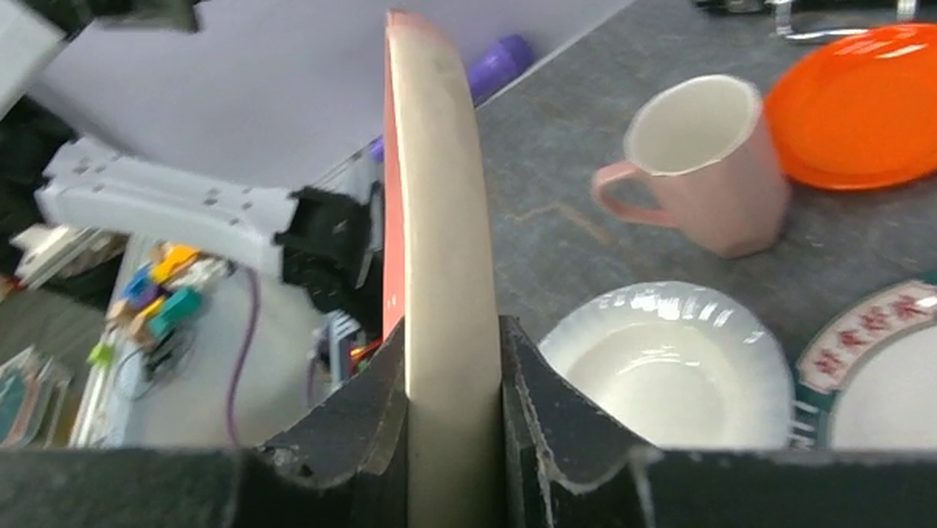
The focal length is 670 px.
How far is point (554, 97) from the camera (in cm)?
71.7
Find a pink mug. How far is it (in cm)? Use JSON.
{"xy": [674, 131], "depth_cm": 45.9}
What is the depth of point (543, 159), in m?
0.67
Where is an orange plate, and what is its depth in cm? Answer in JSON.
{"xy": [874, 120], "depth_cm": 46.8}
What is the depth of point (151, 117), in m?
0.81
